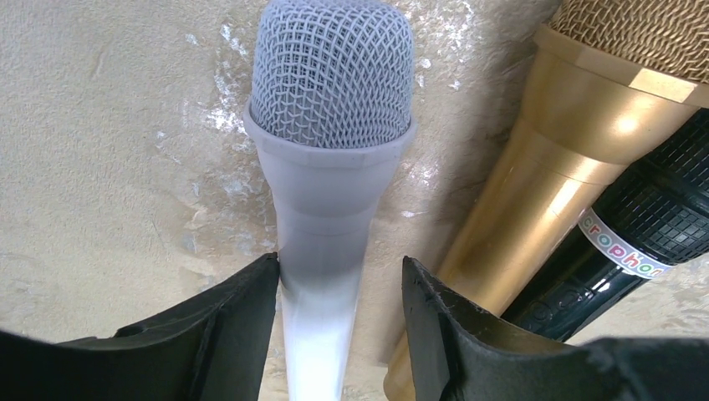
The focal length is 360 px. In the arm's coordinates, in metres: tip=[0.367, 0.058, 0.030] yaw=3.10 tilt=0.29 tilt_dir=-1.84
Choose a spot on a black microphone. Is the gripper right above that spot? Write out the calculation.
Black microphone: pixel (639, 234)
Where the gripper would land: (340, 262)
Offset right in the image ≈ 0.103 m
Offset up in the image ≈ 0.027 m
Image right, in the arm's axes = (cos(yaw), sin(yaw)) = (cos(3.10), sin(3.10)) = (-0.999, 0.042)
Image up, in the arm's axes = (-sin(yaw), cos(yaw)) = (-0.042, -0.999)
Move = offset right · image right + offset up · image up = 0.103 · (-0.999, 0.042) + 0.027 · (-0.042, -0.999) = (-0.104, -0.023) m
New position = tip + move = (0.367, 0.058) + (-0.104, -0.023) = (0.263, 0.035) m
Distance to move = √((-0.104)² + (-0.023)²) = 0.107 m
Lined up (within 0.02 m)? 0.107 ≥ 0.02, so no
